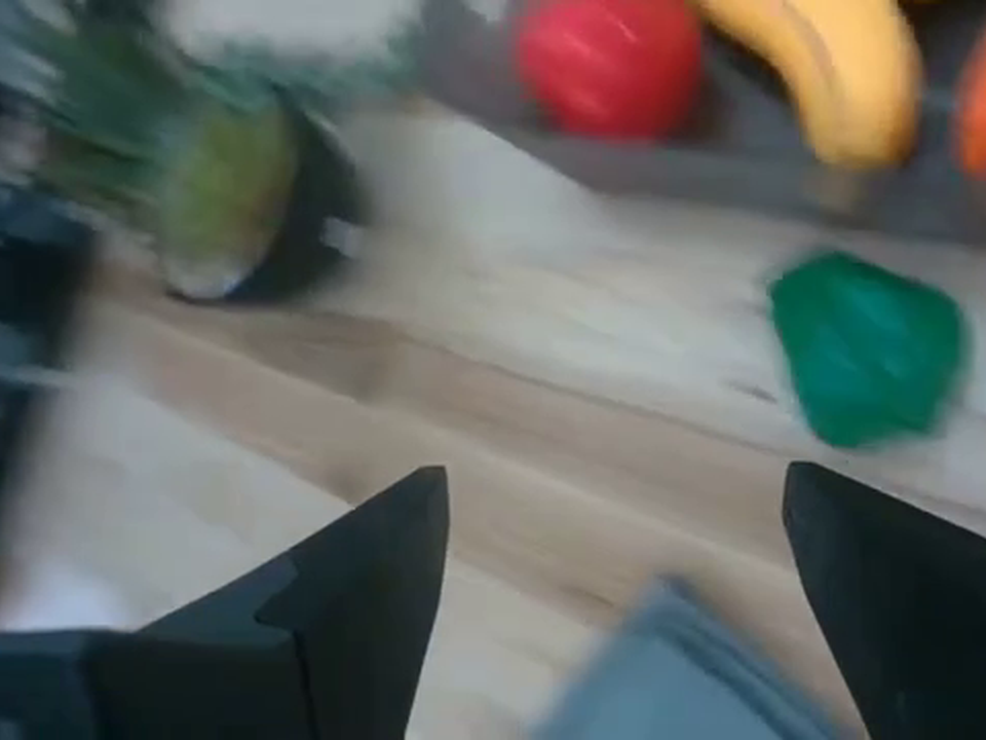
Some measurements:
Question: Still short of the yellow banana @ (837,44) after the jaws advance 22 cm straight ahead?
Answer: No.

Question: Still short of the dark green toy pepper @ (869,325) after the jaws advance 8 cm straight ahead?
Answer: No.

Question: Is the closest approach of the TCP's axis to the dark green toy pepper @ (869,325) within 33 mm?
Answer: No.

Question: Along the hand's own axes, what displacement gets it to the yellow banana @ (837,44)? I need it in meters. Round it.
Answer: 0.07 m right / 0.08 m up / 0.11 m forward.

